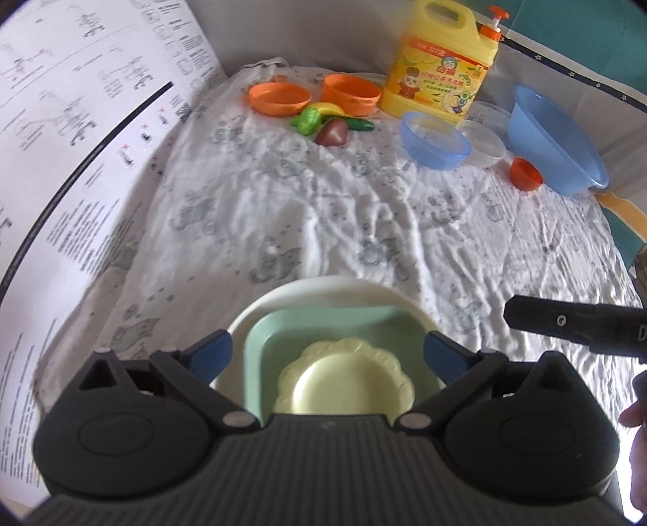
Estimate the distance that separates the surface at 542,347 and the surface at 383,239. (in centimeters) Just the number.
22.1
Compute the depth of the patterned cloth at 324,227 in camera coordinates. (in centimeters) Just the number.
29.2
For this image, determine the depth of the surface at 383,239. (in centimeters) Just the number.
29.6
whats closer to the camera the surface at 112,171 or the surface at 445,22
surface at 112,171
